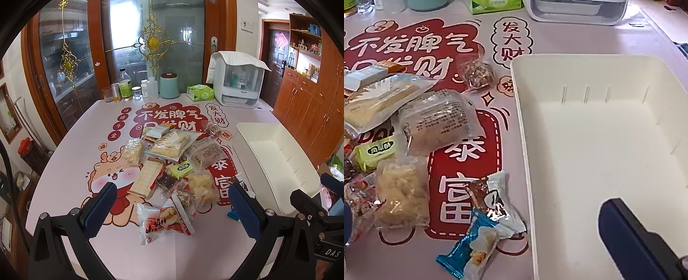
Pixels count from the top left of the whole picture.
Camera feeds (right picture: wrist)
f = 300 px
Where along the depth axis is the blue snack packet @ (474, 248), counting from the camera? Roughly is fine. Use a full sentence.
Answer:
Seen from the camera, the blue snack packet @ (474, 248) lies at a depth of 28 centimeters.
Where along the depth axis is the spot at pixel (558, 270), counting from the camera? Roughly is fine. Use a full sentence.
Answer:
Seen from the camera, the spot at pixel (558, 270) lies at a depth of 29 centimeters.
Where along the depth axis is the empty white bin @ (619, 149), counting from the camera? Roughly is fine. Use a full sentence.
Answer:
Seen from the camera, the empty white bin @ (619, 149) lies at a depth of 41 centimeters.
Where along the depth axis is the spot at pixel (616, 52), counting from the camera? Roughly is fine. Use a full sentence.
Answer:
Seen from the camera, the spot at pixel (616, 52) lies at a depth of 59 centimeters.
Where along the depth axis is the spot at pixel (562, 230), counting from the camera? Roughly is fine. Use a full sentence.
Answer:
Seen from the camera, the spot at pixel (562, 230) lies at a depth of 32 centimeters.
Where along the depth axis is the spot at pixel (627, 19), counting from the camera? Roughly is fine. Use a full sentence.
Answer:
Seen from the camera, the spot at pixel (627, 19) lies at a depth of 70 centimeters.
